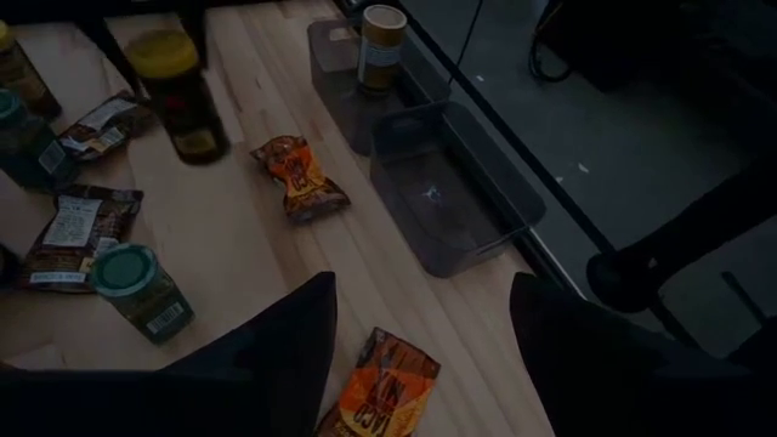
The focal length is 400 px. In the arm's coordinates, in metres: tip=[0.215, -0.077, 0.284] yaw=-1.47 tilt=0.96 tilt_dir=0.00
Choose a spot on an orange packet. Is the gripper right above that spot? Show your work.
Orange packet: at (381, 404)
Going straight down, the gripper lands at: (353, 422)
Error right in the picture ≈ 0.025 m
Error up in the picture ≈ 0.016 m
Picture right, in the arm's axes = (cos(yaw), sin(yaw)) = (cos(-1.47), sin(-1.47)) = (0.101, -0.995)
Picture up, in the arm's axes = (-sin(yaw), cos(yaw)) = (0.995, 0.101)
Move = error right × picture right + error up × picture up = 0.025 × (0.101, -0.995) + 0.016 × (0.995, 0.101) = (0.018, -0.023) m
New position = tip + move = (0.215, -0.077) + (0.018, -0.023) = (0.233, -0.100) m
Length of the move = √(0.018² + (-0.023)²) = 0.029 m
Lined up (within 0.02 m)? 0.029 ≥ 0.02, so no
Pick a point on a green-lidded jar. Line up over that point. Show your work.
Green-lidded jar: at (130, 281)
Going straight down, the gripper lands at: (353, 422)
Error right in the picture ≈ -0.173 m
Error up in the picture ≈ 0.076 m
Picture right, in the arm's axes = (cos(yaw), sin(yaw)) = (cos(-1.47), sin(-1.47)) = (0.101, -0.995)
Picture up, in the arm's axes = (-sin(yaw), cos(yaw)) = (0.995, 0.101)
Move = error right × picture right + error up × picture up = -0.173 × (0.101, -0.995) + 0.076 × (0.995, 0.101) = (0.058, 0.180) m
New position = tip + move = (0.215, -0.077) + (0.058, 0.180) = (0.273, 0.103) m
Length of the move = √(0.058² + 0.180²) = 0.189 m
Lined up already (within 0.02 m)? 0.189 ≥ 0.02, so no
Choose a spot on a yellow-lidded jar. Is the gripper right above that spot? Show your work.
Yellow-lidded jar: at (163, 58)
Going straight down, the gripper lands at: (353, 422)
Error right in the picture ≈ -0.164 m
Error up in the picture ≈ 0.209 m
Picture right, in the arm's axes = (cos(yaw), sin(yaw)) = (cos(-1.47), sin(-1.47)) = (0.101, -0.995)
Picture up, in the arm's axes = (-sin(yaw), cos(yaw)) = (0.995, 0.101)
Move = error right × picture right + error up × picture up = -0.164 × (0.101, -0.995) + 0.209 × (0.995, 0.101) = (0.191, 0.184) m
New position = tip + move = (0.215, -0.077) + (0.191, 0.184) = (0.406, 0.107) m
Length of the move = √(0.191² + 0.184²) = 0.265 m
Lined up (within 0.02 m)? 0.265 ≥ 0.02, so no
